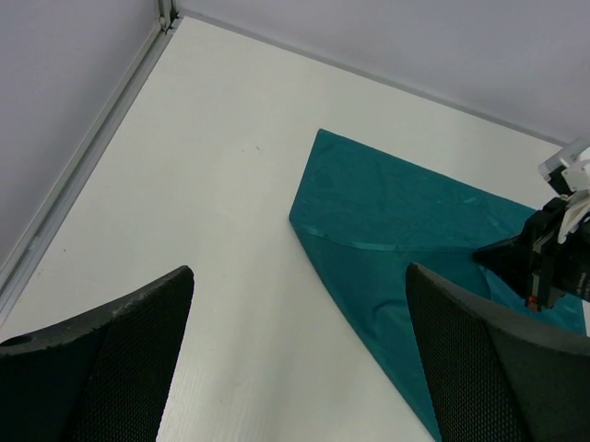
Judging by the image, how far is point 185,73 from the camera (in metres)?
0.57

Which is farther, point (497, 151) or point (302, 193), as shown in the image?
point (497, 151)

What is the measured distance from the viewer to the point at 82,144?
0.53m

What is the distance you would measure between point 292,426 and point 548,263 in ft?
1.03

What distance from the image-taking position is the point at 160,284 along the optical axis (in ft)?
0.38

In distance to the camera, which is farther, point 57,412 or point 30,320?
point 30,320

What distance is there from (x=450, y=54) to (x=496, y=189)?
0.24m

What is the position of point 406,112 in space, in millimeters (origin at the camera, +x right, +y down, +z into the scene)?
(190, -197, 645)

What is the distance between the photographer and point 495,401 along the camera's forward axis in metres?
0.08

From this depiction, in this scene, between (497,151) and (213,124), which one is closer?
(213,124)

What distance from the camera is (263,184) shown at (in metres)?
0.52

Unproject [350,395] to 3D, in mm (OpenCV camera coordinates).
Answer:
(61, 208, 431)

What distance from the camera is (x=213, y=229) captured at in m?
0.48

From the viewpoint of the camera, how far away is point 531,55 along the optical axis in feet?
1.93

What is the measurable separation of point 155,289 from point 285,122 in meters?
0.50

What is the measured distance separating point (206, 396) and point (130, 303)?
350mm

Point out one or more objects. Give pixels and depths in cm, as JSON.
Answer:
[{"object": "napkin", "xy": [387, 216], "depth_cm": 54.6}]

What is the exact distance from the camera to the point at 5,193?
16.18 inches
